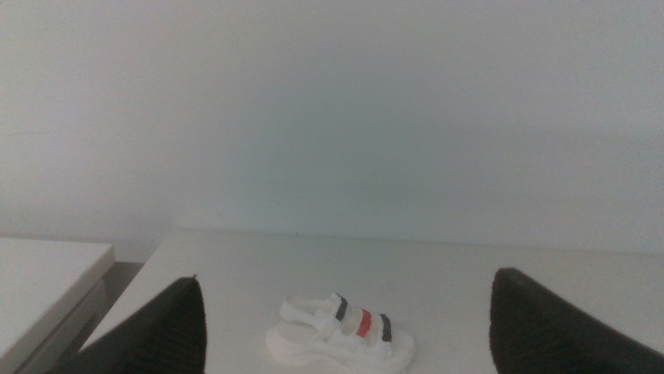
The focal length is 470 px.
how far in front of the tool tip is the shoe, along the approach
(in cm)
Answer:
23.1 centimeters.
How far is the shoe from the tool's pointing line, up or down, in the wrist camera image in cm?
Answer:
19.6 centimeters down.
